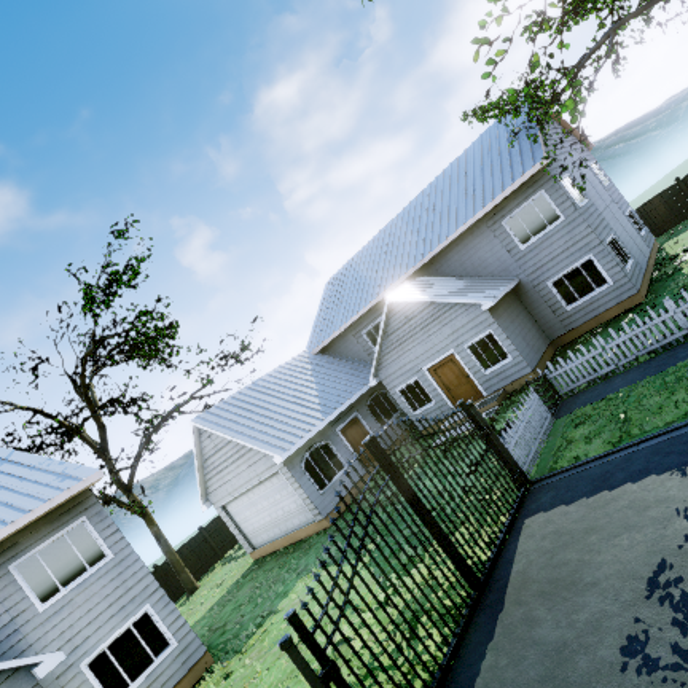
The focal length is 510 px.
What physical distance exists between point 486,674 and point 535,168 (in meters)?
16.0

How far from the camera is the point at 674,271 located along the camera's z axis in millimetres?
18822

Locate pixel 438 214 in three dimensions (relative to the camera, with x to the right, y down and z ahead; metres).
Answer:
(4.35, -5.87, 22.62)

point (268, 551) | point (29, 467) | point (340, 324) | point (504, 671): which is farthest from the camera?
point (340, 324)

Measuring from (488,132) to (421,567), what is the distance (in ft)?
63.6

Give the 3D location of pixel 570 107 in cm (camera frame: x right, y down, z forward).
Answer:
(505, -525, 1089)

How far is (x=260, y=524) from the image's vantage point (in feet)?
73.6

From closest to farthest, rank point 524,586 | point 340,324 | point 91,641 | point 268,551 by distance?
point 524,586, point 91,641, point 268,551, point 340,324

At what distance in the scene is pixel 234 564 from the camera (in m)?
26.0

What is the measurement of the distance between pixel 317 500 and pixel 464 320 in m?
8.91

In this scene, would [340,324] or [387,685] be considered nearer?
[387,685]

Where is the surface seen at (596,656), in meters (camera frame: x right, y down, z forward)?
(3.17, 3.90, 6.19)

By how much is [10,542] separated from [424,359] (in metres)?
14.3

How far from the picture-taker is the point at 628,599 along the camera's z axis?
6627 mm

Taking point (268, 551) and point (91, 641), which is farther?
point (268, 551)

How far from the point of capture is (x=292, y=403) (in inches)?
892

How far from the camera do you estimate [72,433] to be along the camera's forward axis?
2818cm

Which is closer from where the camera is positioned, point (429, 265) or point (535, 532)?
point (535, 532)

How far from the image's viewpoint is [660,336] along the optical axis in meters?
12.9

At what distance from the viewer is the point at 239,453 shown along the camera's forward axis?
2112cm

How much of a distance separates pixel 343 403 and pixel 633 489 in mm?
15279

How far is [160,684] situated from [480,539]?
31.4ft

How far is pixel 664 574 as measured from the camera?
258 inches
